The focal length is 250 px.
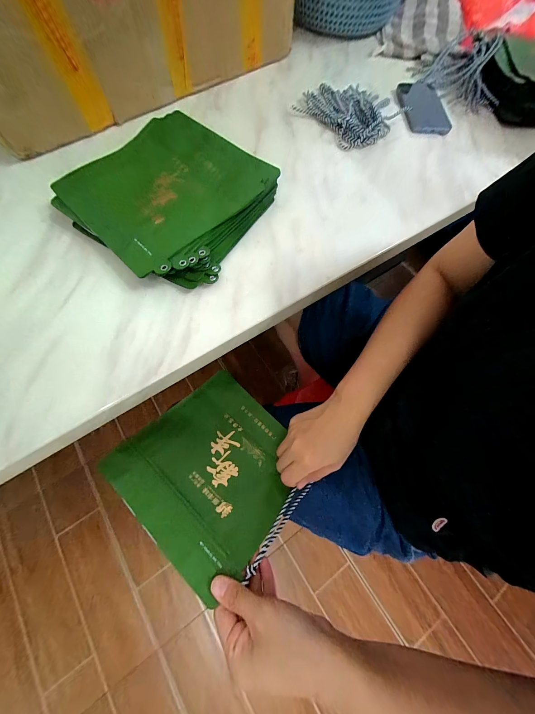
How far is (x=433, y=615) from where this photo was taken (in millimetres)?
796

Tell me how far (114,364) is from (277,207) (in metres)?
0.306

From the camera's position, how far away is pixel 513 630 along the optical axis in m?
0.764

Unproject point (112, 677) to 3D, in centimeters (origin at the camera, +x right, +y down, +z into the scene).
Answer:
(-42.1, 87.1, 68.8)

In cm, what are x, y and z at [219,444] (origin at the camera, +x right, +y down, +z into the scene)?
(-6.5, 11.8, 34.1)

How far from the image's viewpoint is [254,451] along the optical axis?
0.345 m

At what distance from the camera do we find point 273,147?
0.403 m

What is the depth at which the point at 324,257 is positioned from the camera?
345mm

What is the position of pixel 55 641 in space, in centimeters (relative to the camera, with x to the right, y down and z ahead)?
(-60.6, 81.3, 72.3)

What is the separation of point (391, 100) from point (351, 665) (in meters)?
0.811

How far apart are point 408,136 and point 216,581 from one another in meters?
0.733

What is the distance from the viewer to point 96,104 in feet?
1.255

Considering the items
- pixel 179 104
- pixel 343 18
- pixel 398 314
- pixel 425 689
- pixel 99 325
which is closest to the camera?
pixel 425 689

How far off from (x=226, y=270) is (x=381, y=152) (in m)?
0.386

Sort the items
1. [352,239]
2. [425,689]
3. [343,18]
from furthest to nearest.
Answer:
[343,18] → [352,239] → [425,689]

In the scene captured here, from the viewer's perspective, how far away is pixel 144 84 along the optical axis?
413mm

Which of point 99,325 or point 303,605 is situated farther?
point 303,605

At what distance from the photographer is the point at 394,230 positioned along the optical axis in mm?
362

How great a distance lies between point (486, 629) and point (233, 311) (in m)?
1.225

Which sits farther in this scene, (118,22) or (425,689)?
(118,22)

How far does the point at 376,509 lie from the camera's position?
1.101 ft

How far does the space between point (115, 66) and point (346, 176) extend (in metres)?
0.384
